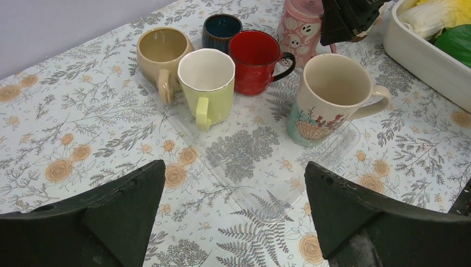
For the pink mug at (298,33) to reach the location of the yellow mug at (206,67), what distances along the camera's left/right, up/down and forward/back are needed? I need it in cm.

15.9 to the left, 7.9 down and 6.0 back

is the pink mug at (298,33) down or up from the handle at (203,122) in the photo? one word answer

up

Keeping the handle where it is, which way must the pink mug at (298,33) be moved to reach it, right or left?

left

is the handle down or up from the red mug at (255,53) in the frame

down

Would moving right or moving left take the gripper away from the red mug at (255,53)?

left

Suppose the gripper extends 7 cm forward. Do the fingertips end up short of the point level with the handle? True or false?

true

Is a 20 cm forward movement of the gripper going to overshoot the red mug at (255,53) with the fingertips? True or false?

false

